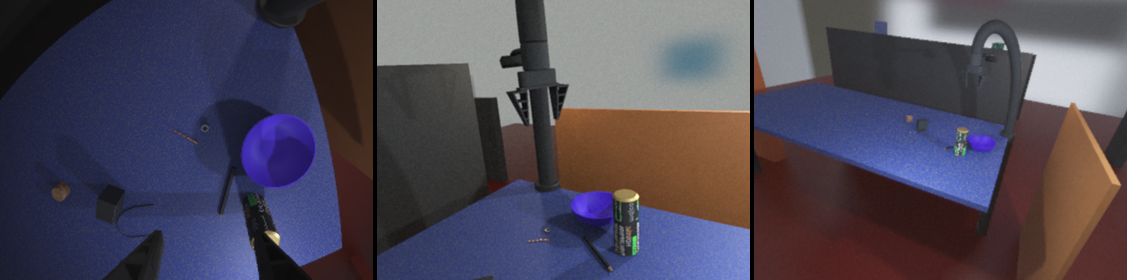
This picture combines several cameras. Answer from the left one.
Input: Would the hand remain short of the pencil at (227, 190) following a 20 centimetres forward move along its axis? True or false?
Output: true
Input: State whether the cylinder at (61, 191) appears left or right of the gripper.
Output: For the cylinder at (61, 191), it's left.
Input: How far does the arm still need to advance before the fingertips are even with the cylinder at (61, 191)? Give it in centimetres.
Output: 23.8 centimetres from the fingertips.
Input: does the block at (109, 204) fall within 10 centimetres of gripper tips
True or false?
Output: false
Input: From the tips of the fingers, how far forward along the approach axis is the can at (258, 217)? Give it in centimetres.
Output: That'd be 19.2 centimetres.
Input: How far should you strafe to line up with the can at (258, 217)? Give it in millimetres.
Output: It's 82 millimetres to the right.
